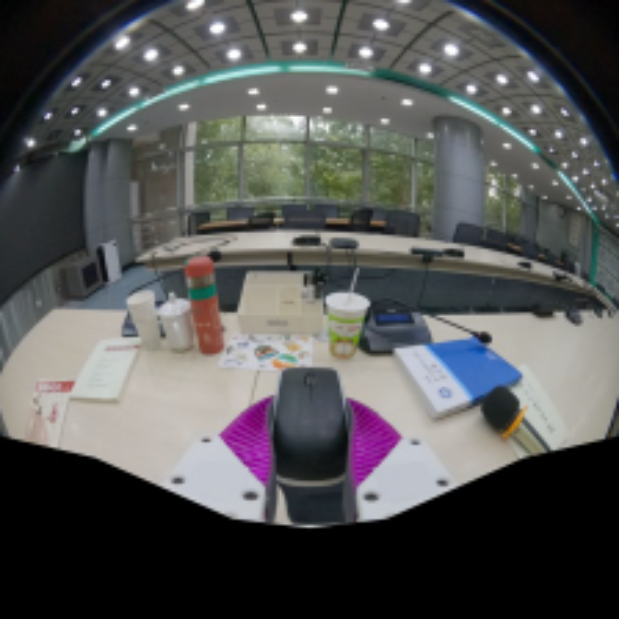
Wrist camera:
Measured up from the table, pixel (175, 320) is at 9.5cm.
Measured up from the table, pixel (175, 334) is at 5.8cm.
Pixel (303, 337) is 0.0cm above the table.
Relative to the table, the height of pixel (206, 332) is 6.3cm.
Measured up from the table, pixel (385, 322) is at 4.6cm.
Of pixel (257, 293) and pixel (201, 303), pixel (257, 293) is lower.
